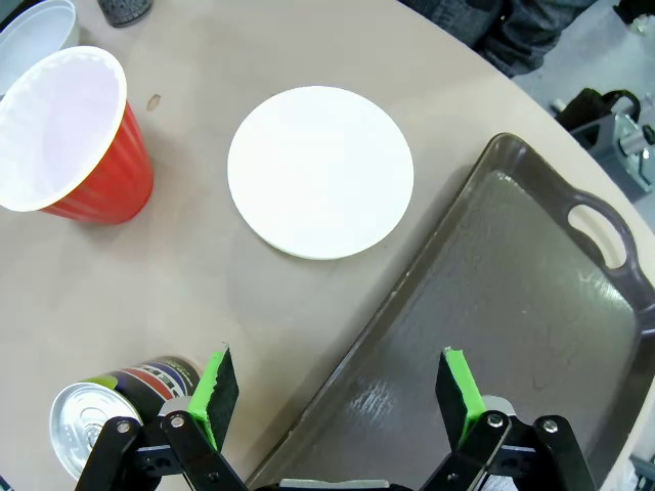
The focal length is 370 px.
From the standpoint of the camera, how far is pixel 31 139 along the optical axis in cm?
14.3

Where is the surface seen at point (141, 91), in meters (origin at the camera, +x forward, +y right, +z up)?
(0.262, -0.155, 0.135)

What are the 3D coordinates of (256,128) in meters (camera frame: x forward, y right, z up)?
(0.213, -0.043, 0.076)

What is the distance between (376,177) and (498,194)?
0.127 metres

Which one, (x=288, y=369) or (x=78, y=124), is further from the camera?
(x=288, y=369)

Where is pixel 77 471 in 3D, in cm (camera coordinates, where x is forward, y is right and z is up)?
(10.6, -10.2, -8.8)

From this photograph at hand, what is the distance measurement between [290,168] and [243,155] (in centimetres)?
2.9

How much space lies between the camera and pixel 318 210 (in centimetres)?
20.8

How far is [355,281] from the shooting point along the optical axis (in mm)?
255

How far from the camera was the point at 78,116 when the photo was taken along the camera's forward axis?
14.9cm

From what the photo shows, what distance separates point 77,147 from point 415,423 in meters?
0.266

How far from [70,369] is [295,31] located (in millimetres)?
334

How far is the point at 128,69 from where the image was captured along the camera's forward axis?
10.40 inches

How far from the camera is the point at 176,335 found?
23.4 cm

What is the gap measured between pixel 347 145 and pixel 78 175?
5.93 inches

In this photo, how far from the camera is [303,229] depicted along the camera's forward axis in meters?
0.205

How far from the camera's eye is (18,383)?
20.9cm

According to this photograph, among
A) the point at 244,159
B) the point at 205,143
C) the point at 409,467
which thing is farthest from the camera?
the point at 205,143

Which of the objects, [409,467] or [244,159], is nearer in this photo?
[244,159]

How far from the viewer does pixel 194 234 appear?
24.8cm

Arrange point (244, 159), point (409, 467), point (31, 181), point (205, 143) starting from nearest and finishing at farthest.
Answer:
point (31, 181) < point (244, 159) < point (409, 467) < point (205, 143)

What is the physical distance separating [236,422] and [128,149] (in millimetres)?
184
